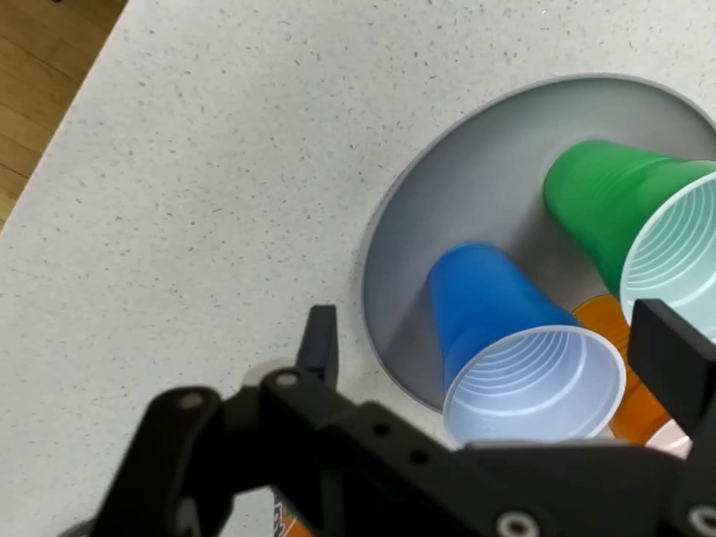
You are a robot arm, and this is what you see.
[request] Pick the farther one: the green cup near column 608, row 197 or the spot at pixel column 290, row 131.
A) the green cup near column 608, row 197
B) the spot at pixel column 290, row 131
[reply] B
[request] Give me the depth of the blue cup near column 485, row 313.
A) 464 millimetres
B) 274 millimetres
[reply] B
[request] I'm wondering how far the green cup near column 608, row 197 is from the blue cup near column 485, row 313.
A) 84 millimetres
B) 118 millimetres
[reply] A
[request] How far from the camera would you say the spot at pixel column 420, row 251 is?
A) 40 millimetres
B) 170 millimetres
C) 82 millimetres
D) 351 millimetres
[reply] D
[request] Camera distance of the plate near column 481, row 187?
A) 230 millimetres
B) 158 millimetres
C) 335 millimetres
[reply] C
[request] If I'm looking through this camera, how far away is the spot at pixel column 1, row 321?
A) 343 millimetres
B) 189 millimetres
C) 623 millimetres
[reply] A
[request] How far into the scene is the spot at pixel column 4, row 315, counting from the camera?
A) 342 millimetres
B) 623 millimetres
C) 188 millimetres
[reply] A
